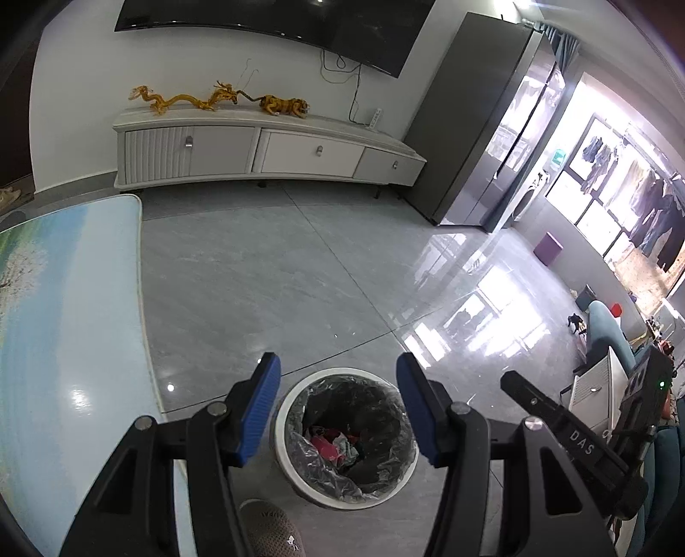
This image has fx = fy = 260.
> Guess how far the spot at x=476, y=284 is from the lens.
approx. 1.459 m
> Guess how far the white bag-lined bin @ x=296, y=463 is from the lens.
approx. 0.312 m
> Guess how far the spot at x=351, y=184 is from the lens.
approx. 1.757 m
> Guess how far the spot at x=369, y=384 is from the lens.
approx. 0.448 m
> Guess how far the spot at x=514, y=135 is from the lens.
approx. 1.328 m
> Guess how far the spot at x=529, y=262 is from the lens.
approx. 2.408 m
